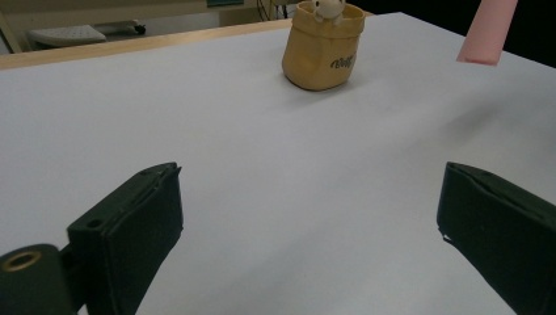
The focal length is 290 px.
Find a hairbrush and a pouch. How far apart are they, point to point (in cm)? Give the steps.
Hairbrush: at (489, 32), depth ≈ 23.3 cm
Pouch: at (321, 43), depth ≈ 28.7 cm
Difference across the image ≈ 13.1 cm
Depth difference = 28.7 - 23.3 = 5.4 cm
Distance = √(difference across the image² + depth difference²) = √(13.1² + 5.4²) = 14.2 cm
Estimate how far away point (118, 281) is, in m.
0.061
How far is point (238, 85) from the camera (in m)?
0.314
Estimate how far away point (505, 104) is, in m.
0.345
